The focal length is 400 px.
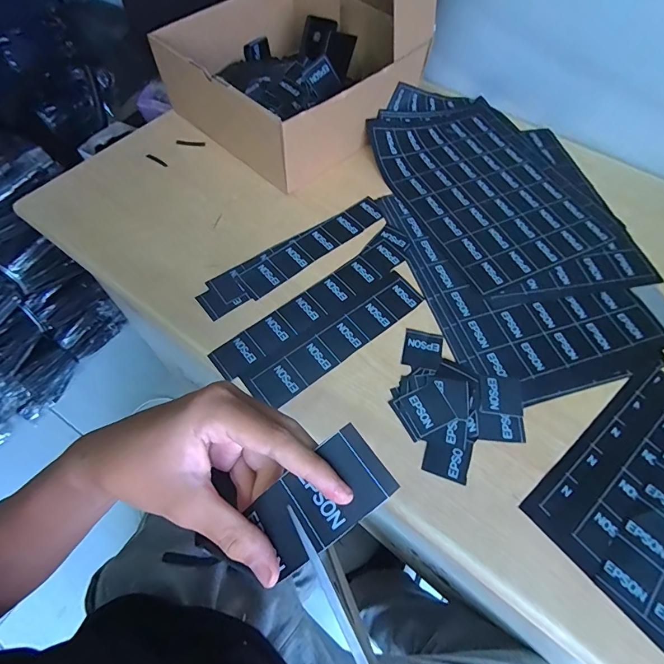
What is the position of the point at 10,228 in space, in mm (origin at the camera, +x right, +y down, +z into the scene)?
(-674, -217, 841)

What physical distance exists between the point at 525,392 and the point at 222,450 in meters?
0.30

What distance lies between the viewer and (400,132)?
56.7 cm

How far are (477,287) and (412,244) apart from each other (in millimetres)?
92

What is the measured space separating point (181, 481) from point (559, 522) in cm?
30.4

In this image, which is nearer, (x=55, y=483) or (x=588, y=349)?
(x=55, y=483)

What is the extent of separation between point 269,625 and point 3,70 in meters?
1.40

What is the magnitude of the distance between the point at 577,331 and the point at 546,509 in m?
0.19

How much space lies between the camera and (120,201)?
0.50m

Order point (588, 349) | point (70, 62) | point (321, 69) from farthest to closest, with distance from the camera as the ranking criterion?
point (70, 62) > point (321, 69) > point (588, 349)

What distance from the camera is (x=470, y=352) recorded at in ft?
1.34

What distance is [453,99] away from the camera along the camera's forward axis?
629mm

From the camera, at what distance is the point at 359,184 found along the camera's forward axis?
548 mm

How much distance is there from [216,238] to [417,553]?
1.941 feet

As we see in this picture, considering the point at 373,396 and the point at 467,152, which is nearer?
the point at 373,396

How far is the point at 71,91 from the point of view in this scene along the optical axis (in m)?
1.19

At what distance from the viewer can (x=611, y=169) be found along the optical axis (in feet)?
1.83

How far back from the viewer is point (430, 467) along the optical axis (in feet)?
1.16

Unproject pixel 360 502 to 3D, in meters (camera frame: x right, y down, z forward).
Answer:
(0.014, 0.084, 0.197)

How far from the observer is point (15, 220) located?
2.735 ft

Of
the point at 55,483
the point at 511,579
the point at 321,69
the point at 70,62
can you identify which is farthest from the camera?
the point at 70,62

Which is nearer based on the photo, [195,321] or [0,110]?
[195,321]

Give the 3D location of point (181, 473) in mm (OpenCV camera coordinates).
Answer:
(-77, 72, 204)
